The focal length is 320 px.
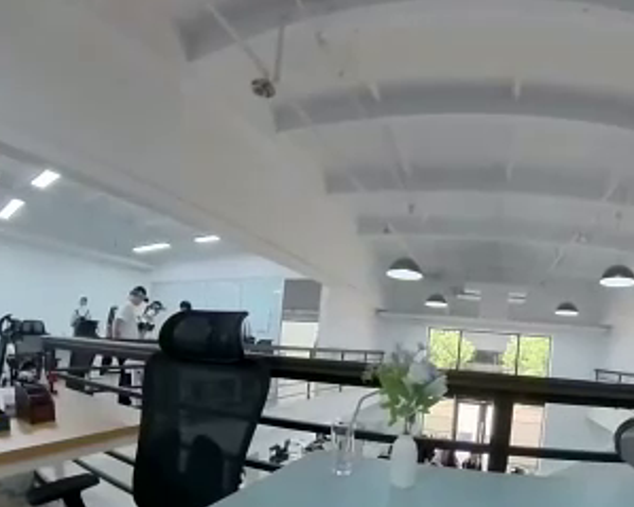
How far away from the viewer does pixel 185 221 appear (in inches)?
142.11

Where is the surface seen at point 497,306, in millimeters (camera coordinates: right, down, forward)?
(3492, 905, 5584)

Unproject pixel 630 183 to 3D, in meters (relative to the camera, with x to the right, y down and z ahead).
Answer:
(3.674, -1.245, 2.846)

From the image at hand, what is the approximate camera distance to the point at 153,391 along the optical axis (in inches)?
41.04

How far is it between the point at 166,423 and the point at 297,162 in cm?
434.7

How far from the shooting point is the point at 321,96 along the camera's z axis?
3753mm

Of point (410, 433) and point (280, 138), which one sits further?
point (280, 138)

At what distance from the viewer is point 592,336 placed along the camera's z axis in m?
4.579

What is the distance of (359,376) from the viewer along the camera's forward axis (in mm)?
943

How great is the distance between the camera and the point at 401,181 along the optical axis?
4.687 meters

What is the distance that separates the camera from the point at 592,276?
4.498 m

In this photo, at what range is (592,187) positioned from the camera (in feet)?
10.740

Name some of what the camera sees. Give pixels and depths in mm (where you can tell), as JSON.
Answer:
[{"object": "small white vase", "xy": [403, 446], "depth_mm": 599}, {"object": "glass", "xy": [340, 446]}]

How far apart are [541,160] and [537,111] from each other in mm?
844

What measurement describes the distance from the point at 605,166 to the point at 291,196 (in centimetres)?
408.1

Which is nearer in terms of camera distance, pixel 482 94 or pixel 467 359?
pixel 482 94

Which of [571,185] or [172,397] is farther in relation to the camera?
[571,185]

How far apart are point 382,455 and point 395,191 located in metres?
4.407
